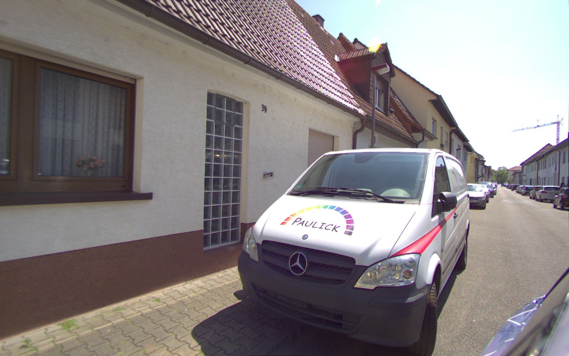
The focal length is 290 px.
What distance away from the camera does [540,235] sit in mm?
8490

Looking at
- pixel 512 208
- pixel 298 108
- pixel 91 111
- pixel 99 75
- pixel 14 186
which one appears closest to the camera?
pixel 14 186

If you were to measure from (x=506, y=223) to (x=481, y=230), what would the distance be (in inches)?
104

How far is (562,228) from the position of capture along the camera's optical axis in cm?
992

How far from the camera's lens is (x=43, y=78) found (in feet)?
9.30

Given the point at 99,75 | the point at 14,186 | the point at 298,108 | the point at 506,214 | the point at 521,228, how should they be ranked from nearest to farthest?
1. the point at 14,186
2. the point at 99,75
3. the point at 298,108
4. the point at 521,228
5. the point at 506,214

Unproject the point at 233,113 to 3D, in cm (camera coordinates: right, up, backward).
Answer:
(-76, 96, -478)

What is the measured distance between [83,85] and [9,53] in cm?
74

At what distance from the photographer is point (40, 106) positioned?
10.0ft

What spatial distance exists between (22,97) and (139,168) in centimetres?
122

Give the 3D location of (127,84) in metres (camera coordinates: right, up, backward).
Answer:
(-1.81, 1.02, -3.48)

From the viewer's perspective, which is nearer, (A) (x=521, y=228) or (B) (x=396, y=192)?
(B) (x=396, y=192)

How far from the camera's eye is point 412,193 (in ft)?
9.90

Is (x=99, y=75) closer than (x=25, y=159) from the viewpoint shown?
No

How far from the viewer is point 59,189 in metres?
2.96

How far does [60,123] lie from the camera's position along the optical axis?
127 inches

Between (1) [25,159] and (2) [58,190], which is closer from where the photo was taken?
(1) [25,159]

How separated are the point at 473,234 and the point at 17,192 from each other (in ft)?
32.2

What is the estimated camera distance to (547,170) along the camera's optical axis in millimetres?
49234

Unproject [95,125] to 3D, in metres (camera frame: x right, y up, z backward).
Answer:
(-2.25, 0.57, -3.57)

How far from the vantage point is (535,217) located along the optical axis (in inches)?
509

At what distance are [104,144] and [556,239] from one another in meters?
10.5

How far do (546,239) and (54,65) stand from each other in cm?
1090
